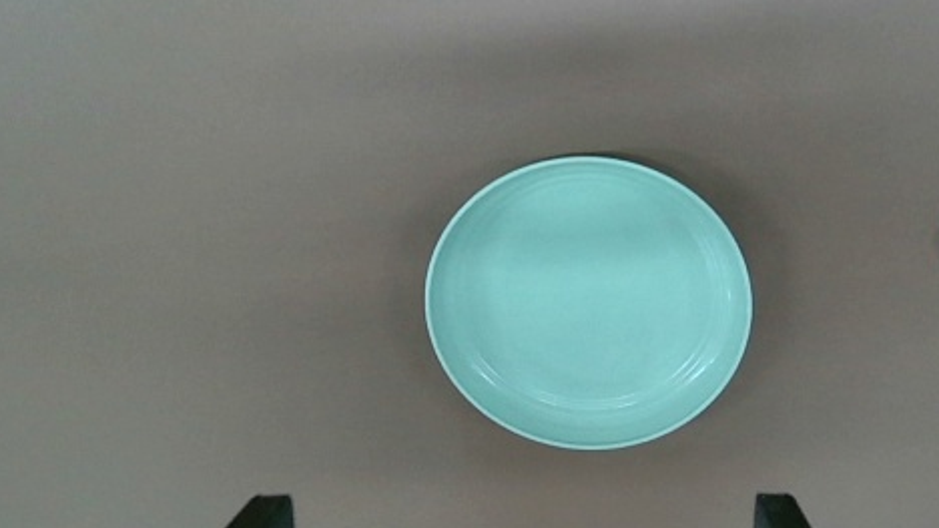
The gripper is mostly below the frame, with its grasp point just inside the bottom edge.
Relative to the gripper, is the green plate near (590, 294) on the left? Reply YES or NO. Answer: NO
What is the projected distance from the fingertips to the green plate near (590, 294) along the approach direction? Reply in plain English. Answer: Projected onto the approach axis, the distance from the fingertips to the green plate near (590, 294) comes to 328 millimeters.
